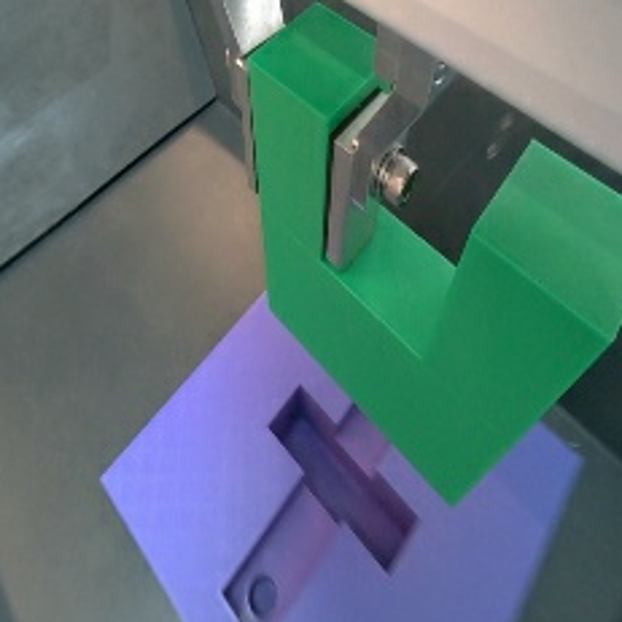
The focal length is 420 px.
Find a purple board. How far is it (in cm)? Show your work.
Position in the image: (262, 499)
Edge pixels: (146, 429), (523, 601)
Span in the image = √((523 − 146)² + (601 − 429)²) = 414 px
Physical span ≈ 25.2 cm
Distance = focal length × physical span / span in the image = 420 × 25.2 / 414 = 25.6 cm
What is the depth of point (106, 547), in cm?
31.2
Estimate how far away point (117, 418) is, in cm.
35.5
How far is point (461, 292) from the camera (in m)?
0.104
